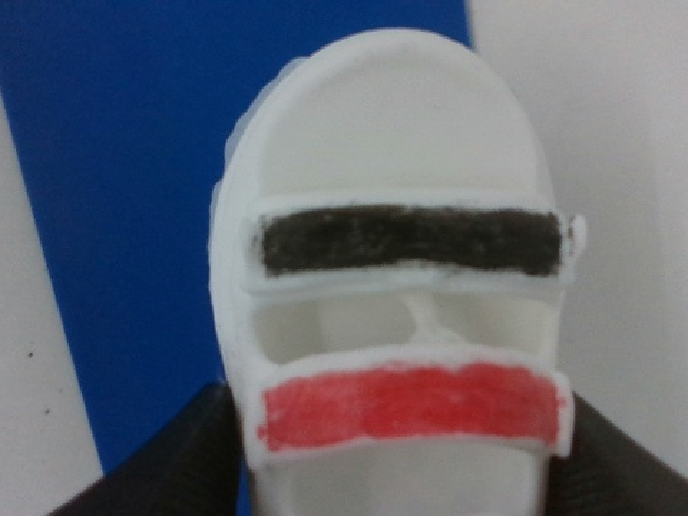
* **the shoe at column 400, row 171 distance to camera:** 10 cm
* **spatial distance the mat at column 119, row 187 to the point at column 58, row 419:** 6 cm
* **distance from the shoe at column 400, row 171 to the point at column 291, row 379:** 4 cm
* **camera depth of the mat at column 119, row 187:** 15 cm
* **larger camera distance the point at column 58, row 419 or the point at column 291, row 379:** the point at column 58, row 419
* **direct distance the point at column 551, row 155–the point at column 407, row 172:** 7 cm
